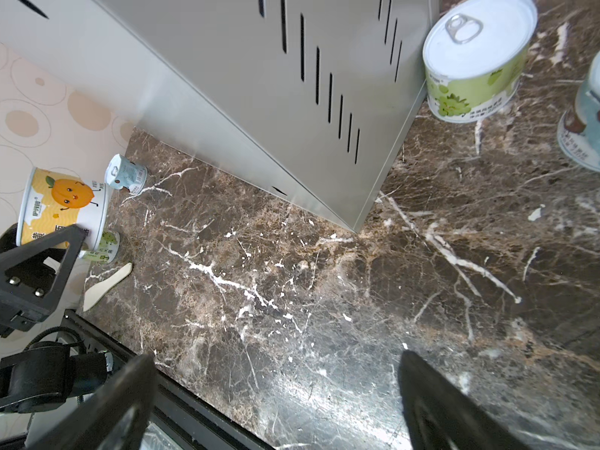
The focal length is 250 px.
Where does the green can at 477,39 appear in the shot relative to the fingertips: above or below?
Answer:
In the shot, the green can at 477,39 is above the fingertips.
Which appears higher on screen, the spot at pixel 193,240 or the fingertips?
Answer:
In the image, the spot at pixel 193,240 appears higher than the fingertips.
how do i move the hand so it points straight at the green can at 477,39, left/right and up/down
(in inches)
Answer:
Shift it 6.7 inches right and 4.7 inches up.
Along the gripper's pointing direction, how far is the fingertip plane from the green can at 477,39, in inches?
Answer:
Estimated 7.4 inches.
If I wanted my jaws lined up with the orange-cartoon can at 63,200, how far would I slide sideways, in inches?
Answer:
8.0 inches left to line up with the orange-cartoon can at 63,200.
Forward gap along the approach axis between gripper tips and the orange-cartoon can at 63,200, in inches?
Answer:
Close to 6.5 inches.
